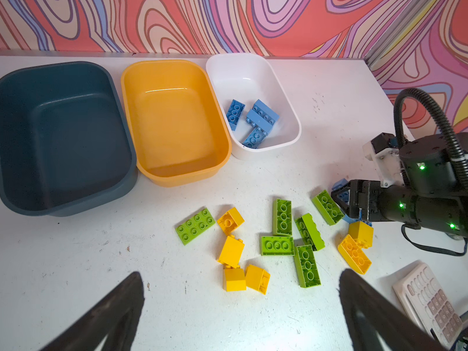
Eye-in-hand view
Assuming the lens faces north, is the yellow brick near (361, 232) east or west of the blue brick near (236, 108)?
=> east
If the wrist turned the camera toward the yellow brick near (361, 232), would it be turning left or right?
=> right
